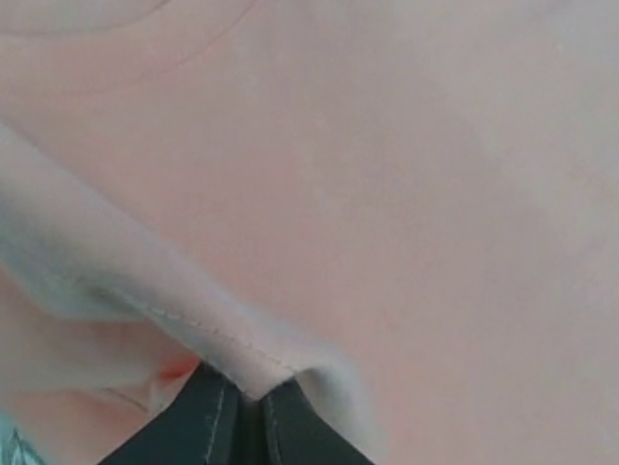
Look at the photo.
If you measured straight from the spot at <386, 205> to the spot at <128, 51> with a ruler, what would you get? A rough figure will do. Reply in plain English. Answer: Between the spot at <386, 205> and the spot at <128, 51>, the distance is 10 centimetres.
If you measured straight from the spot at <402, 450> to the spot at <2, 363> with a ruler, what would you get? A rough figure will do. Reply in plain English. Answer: Between the spot at <402, 450> and the spot at <2, 363>, the distance is 14 centimetres.
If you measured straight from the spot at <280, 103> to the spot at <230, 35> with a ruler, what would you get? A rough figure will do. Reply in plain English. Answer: Between the spot at <280, 103> and the spot at <230, 35>, the distance is 3 centimetres.
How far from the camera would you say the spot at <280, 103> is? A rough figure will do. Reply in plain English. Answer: The distance from the camera to the spot at <280, 103> is 27 centimetres.
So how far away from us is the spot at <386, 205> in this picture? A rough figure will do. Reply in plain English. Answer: The distance from the camera to the spot at <386, 205> is 27 centimetres.
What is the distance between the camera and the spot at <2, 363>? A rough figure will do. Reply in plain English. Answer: The spot at <2, 363> lies at roughly 22 centimetres from the camera.
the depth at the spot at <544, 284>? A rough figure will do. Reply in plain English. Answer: The spot at <544, 284> appears at a camera distance of 29 centimetres.
